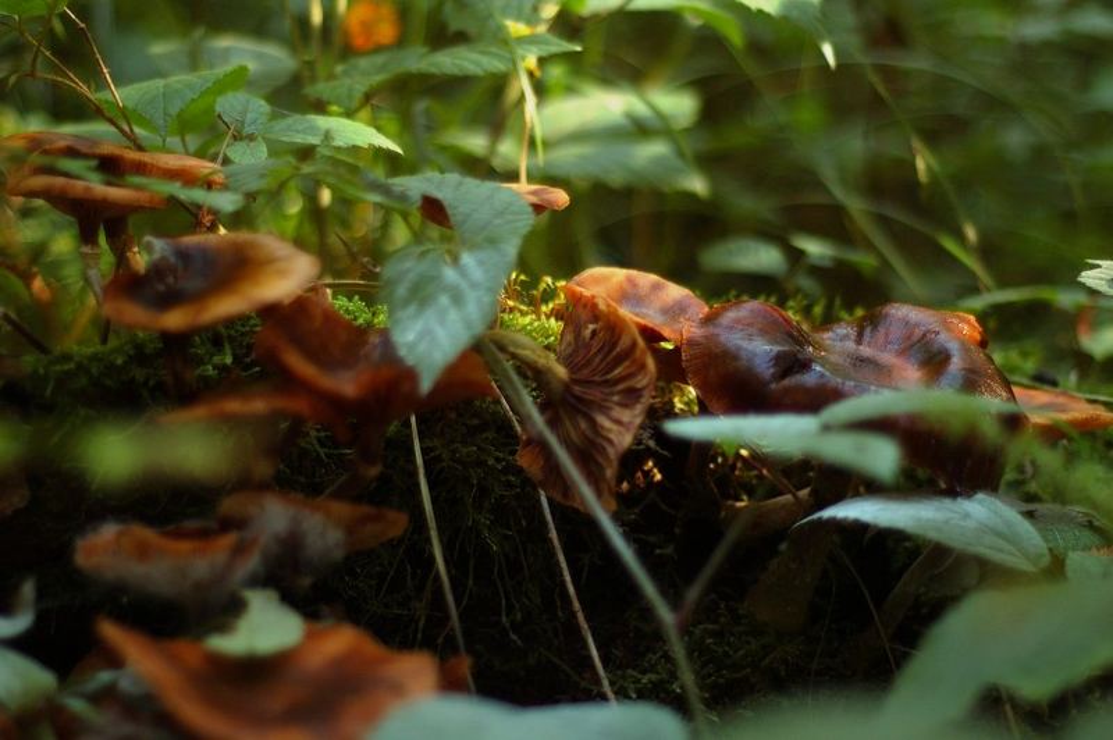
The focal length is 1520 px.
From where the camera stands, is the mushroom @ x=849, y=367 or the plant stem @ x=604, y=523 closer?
plant stem

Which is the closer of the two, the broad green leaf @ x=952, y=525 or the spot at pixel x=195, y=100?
broad green leaf @ x=952, y=525

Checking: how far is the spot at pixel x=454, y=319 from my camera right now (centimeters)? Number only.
32.7

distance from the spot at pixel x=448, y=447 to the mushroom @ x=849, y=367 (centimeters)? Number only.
11.0

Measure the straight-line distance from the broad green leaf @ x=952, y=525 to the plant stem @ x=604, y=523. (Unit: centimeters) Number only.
8.6

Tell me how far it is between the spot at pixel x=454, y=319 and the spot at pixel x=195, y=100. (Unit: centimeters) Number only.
14.1

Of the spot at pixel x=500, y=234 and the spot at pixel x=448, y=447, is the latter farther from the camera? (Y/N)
Y

